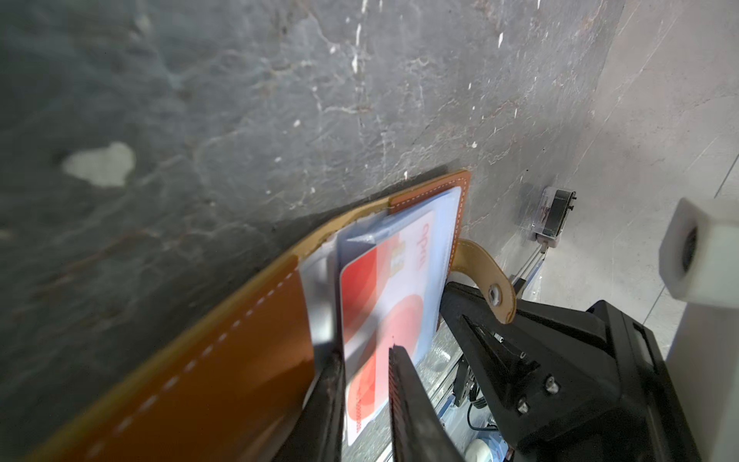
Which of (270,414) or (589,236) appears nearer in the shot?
(270,414)

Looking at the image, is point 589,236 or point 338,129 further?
point 589,236

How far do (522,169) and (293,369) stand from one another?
0.234 meters

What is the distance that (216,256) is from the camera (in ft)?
0.194

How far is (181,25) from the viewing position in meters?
0.044

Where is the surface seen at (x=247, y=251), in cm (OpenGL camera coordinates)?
(-3.0, -0.8, -6.4)

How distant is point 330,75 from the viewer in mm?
67

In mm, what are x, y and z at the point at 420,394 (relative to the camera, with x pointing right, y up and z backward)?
(15, -47, -74)

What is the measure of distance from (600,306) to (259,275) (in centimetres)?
18.6

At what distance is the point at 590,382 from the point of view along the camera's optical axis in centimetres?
10.8

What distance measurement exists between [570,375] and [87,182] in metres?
0.168

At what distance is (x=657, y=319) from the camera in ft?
1.510

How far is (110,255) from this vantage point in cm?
4.6

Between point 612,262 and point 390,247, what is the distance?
600 mm

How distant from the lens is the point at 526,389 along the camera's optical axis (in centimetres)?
13.6

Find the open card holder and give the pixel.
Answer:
(223,360)

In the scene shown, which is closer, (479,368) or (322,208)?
(322,208)

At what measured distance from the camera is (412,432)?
0.065 metres
